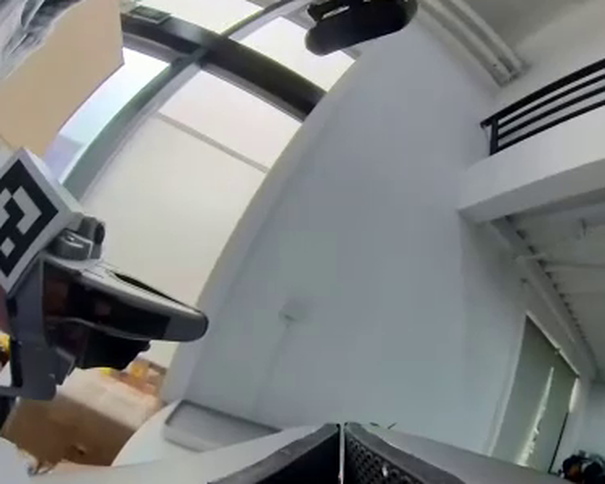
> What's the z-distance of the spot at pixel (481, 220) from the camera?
Roughly 158 cm from the viewpoint.
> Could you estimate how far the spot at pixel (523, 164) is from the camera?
Looks like 124 cm.
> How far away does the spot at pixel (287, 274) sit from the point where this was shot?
It's about 110 cm away.
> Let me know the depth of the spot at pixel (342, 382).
The camera is 103 cm from the spot at pixel (342, 382).
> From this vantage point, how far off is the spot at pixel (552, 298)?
Estimated at 180 cm.
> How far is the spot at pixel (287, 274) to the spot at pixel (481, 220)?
That's roughly 151 cm.
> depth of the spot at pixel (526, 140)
Roughly 129 cm.
